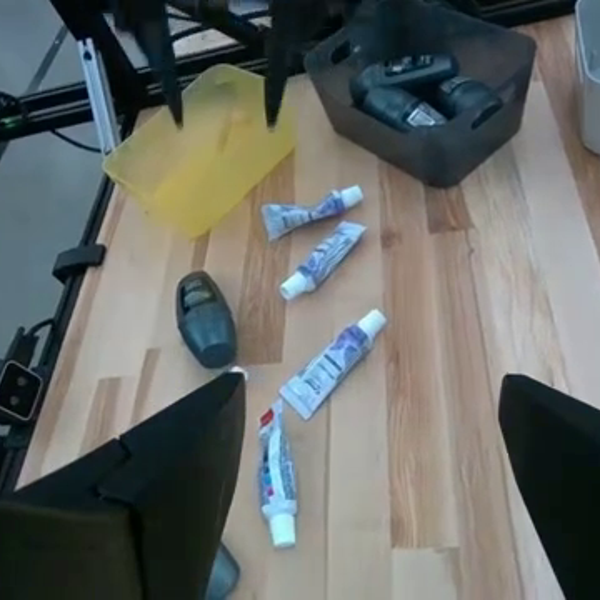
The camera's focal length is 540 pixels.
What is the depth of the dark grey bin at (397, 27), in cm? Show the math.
True size: about 22.1 cm
Edge pixels: (314, 49), (518, 125)
Apparent size = sqrt((518 - 314)^2 + (125 - 49)^2) = 218 px
Distance from the camera = focal length * true size / apparent size = 540 * 22.1 / 218 = 54.7 cm
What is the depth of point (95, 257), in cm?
58.2
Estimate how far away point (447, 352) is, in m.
0.42
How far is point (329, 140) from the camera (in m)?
0.60
